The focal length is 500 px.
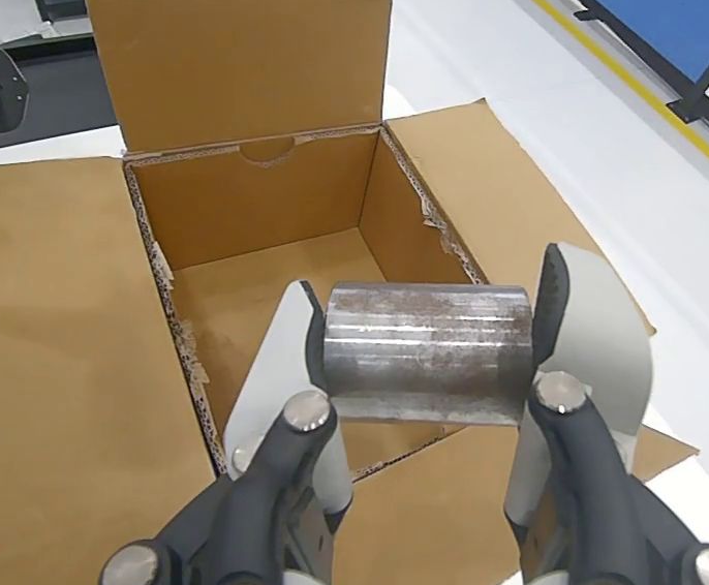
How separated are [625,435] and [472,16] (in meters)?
2.417

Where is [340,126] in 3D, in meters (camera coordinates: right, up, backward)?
(-0.017, 0.154, -0.487)

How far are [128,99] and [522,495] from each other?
1.328 feet

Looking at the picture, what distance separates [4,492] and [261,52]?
329 mm

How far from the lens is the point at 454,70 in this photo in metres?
1.842

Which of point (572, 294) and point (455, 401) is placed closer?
point (572, 294)

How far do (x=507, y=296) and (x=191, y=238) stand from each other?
1.514 ft

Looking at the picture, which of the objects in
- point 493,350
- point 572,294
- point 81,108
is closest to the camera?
point 572,294

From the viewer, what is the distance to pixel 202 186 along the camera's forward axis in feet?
1.565

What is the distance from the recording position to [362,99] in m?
0.475

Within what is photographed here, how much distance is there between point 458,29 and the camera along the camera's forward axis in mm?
2010

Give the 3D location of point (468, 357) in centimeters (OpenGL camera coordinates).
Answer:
(2.4, -1.6, -10.7)

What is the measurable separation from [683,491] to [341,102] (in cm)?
52.6

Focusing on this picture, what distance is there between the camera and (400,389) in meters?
0.111

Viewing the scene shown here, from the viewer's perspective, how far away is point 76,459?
0.944 feet

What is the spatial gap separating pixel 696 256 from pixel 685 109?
946 mm

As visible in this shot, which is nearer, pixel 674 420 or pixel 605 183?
pixel 674 420

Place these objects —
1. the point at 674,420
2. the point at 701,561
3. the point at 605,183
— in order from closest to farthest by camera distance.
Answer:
1. the point at 701,561
2. the point at 674,420
3. the point at 605,183

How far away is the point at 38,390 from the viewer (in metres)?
0.303

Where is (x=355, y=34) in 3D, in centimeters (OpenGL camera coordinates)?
(-0.4, 21.8, -42.5)

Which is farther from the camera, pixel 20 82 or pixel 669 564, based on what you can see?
pixel 20 82

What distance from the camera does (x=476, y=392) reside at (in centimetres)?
10.5

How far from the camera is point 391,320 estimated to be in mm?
114
